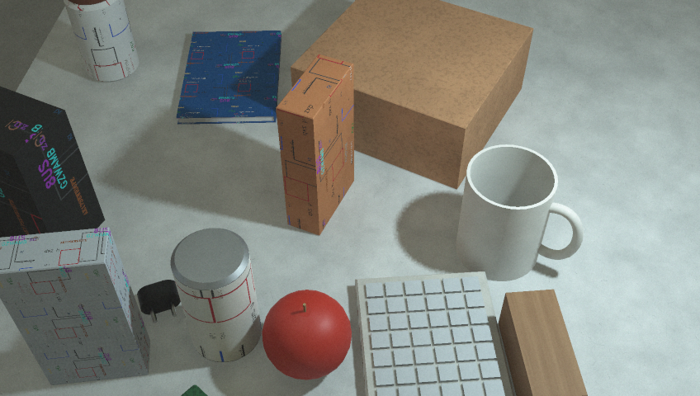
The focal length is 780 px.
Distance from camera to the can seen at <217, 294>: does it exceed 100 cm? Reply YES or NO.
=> NO
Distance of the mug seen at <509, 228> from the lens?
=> about 72.2 cm
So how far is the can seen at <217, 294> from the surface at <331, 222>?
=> about 22.3 cm
